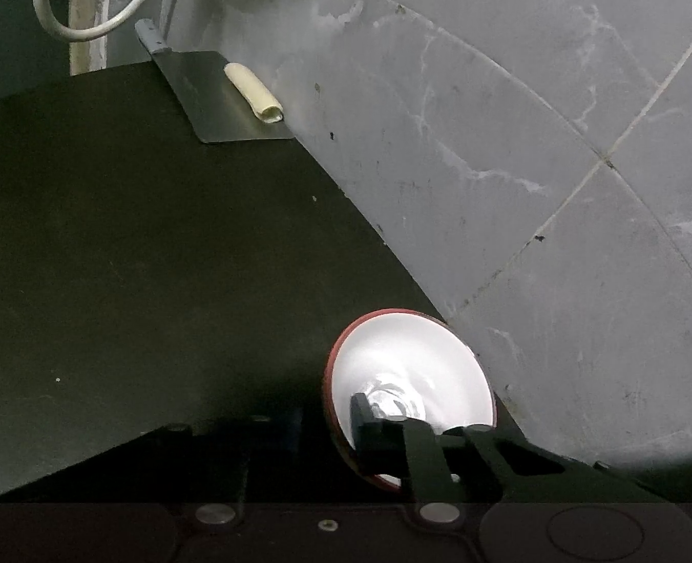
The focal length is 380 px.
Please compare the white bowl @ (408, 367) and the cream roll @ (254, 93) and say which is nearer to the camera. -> white bowl
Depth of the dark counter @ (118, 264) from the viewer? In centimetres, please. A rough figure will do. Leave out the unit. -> 19
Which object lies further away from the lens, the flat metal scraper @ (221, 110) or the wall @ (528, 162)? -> flat metal scraper
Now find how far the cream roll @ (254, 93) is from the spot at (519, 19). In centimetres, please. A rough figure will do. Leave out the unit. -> 23
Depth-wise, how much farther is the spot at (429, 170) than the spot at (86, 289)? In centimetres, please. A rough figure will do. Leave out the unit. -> 5
